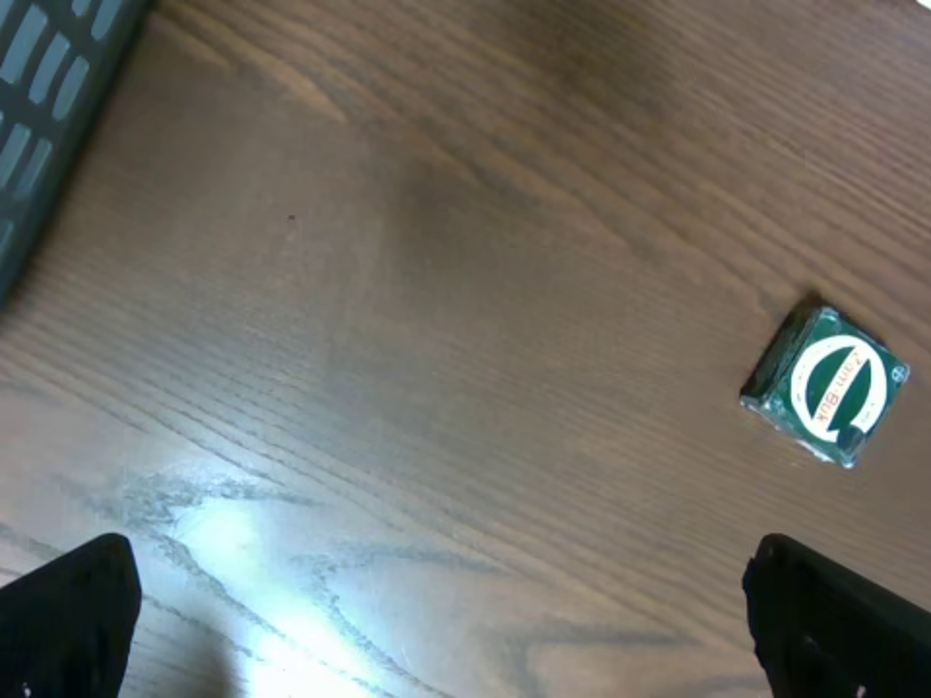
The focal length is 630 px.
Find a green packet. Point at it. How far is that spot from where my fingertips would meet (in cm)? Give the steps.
Where the fingertips would meet: pixel (430, 574), depth ~ 9.5 cm
Green packet: pixel (827, 380), depth ~ 32.6 cm
Ahead = object depth - fingertip depth = 32.6 - 9.5 = 23.1 cm
Right of the fingertips ~ 20.5 cm
Down from the fingertips ~ -1.8 cm
Straight-line distance = sqrt(ahead**2 + right**2 + down**2) = sqrt(23.1**2 + 20.5**2 + (-1.8)**2) = 30.9 cm
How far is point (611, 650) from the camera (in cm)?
34.5
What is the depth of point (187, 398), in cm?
31.1
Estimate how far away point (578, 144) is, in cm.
33.1
